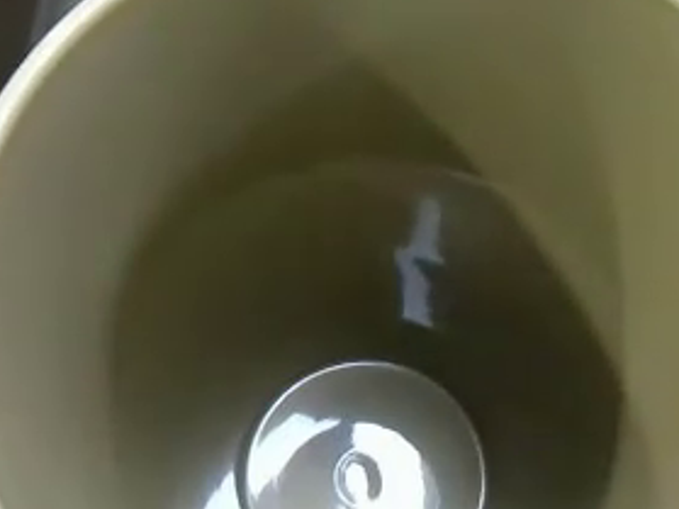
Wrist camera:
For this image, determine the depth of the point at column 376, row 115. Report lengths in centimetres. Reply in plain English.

The camera is 12.4cm from the point at column 376, row 115.

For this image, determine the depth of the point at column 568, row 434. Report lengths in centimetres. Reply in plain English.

The camera is 14.2cm from the point at column 568, row 434.

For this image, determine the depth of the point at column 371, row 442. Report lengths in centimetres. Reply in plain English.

The camera is 17.0cm from the point at column 371, row 442.

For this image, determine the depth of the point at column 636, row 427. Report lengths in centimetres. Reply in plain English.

The camera is 12.2cm from the point at column 636, row 427.

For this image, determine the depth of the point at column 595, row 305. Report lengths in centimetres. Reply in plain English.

The camera is 12.9cm from the point at column 595, row 305.

